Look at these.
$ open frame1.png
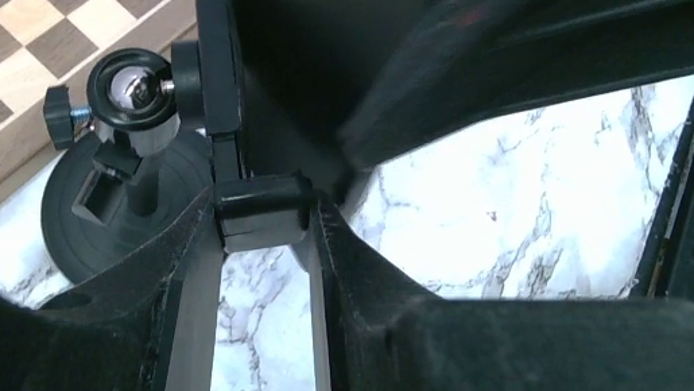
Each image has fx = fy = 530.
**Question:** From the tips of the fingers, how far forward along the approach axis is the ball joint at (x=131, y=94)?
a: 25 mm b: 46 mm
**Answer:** a

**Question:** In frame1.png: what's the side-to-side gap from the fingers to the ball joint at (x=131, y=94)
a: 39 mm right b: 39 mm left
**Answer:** b

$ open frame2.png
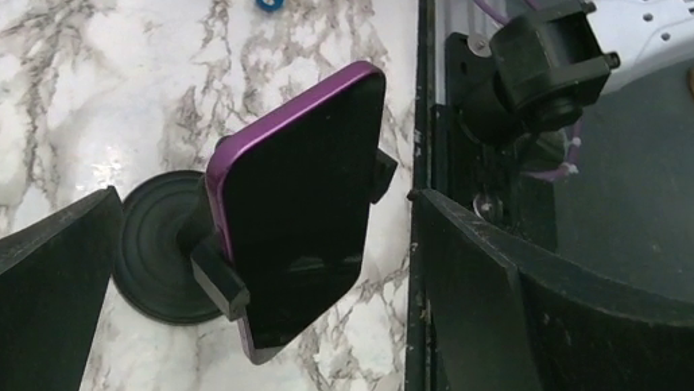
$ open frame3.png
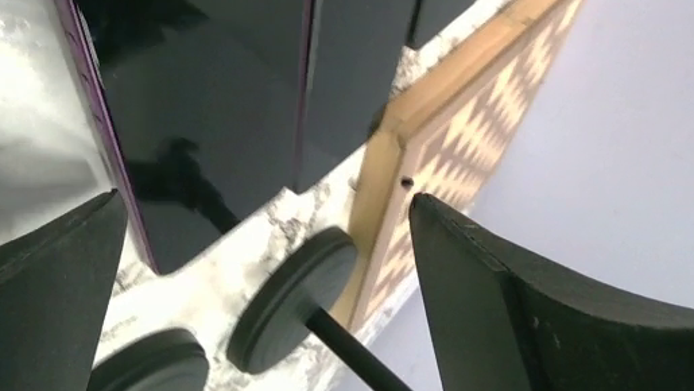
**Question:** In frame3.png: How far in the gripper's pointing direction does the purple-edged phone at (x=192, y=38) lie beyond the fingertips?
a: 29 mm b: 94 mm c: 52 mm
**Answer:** a

